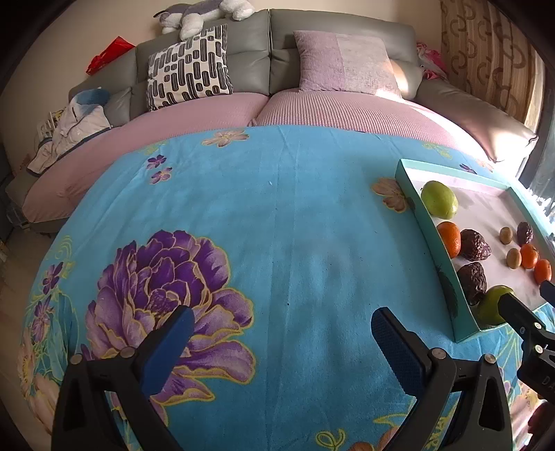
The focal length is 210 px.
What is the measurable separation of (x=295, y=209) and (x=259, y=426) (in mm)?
200

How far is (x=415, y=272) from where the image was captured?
6.57 inches

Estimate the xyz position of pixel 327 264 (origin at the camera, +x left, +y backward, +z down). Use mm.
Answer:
(-39, -178, 17)

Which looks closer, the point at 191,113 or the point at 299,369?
the point at 299,369

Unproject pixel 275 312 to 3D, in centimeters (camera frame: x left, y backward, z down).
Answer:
(0.4, -15.3, 5.0)

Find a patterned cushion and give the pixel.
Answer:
(189, 68)

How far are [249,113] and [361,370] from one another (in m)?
0.68

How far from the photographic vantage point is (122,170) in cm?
31.5

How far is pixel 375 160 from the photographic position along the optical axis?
11.41 inches

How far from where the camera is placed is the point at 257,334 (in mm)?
143

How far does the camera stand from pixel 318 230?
0.665 ft

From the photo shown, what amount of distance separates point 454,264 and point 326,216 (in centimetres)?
15.0

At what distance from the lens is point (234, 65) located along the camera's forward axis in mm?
677

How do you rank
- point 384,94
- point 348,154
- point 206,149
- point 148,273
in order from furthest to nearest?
point 384,94 → point 206,149 → point 348,154 → point 148,273

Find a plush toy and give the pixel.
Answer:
(201, 14)

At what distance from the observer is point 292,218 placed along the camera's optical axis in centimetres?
21.5

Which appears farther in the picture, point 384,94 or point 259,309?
point 384,94

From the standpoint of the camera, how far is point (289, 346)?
0.14 meters

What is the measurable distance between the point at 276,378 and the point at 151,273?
0.14 metres

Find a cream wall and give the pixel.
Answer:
(69, 37)
